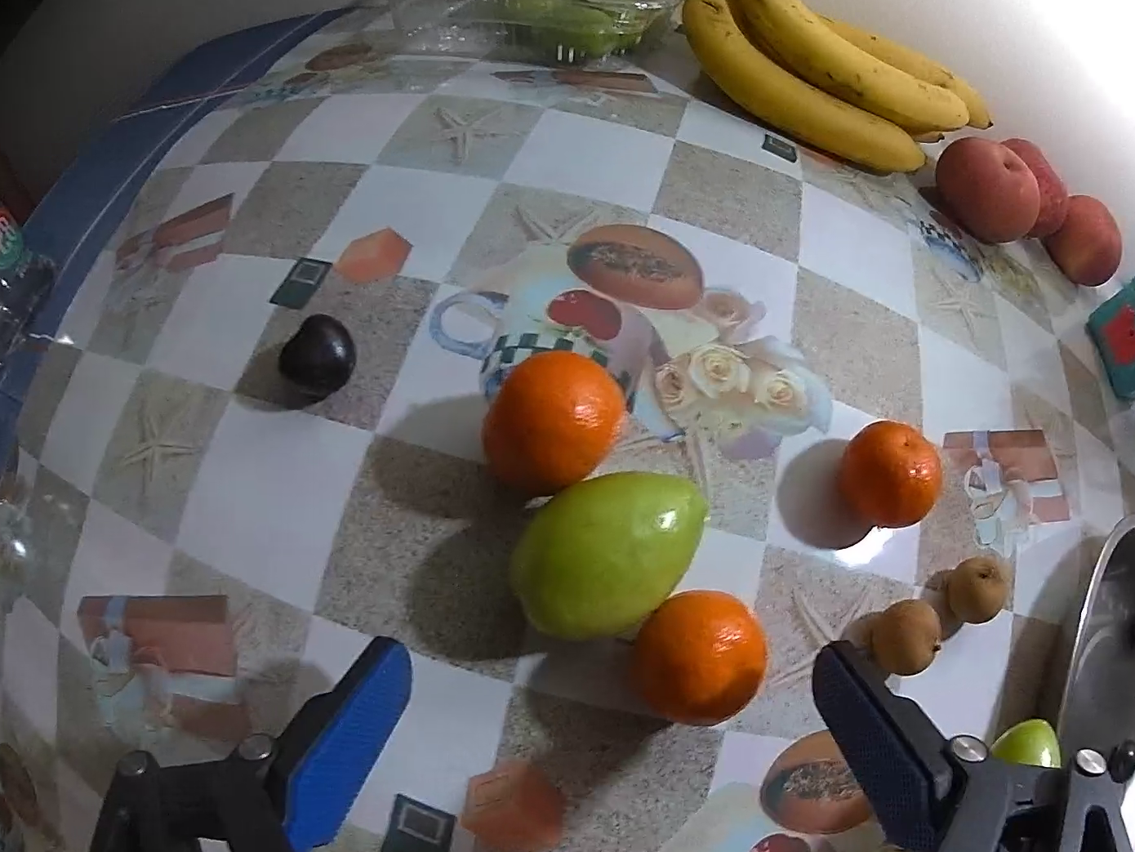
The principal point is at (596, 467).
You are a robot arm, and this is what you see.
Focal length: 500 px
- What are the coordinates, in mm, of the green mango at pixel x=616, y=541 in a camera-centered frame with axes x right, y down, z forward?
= (2, 11, 116)
